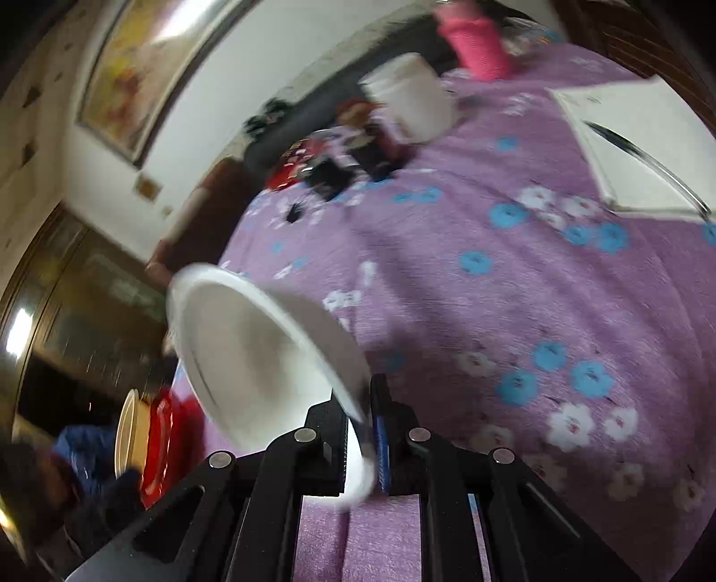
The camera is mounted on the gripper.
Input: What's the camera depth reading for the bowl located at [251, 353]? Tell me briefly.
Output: Close to 0.177 m.
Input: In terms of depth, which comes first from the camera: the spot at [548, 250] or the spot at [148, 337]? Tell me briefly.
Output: Looks like the spot at [548, 250].
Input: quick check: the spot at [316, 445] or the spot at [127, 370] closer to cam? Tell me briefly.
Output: The spot at [316, 445] is closer to the camera.
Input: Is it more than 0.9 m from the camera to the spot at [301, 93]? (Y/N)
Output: Y
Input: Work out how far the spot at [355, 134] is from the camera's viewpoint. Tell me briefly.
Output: Somewhere near 0.303 m.
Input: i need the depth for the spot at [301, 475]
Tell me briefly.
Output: Approximately 0.067 m.
